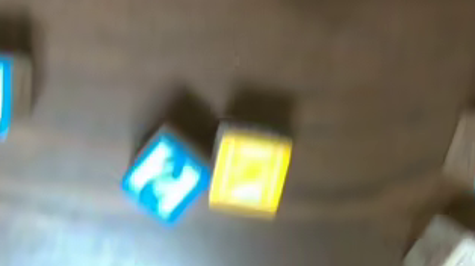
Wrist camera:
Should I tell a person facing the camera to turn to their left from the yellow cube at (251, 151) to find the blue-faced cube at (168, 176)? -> no
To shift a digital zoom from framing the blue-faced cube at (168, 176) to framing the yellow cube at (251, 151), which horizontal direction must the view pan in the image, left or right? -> right
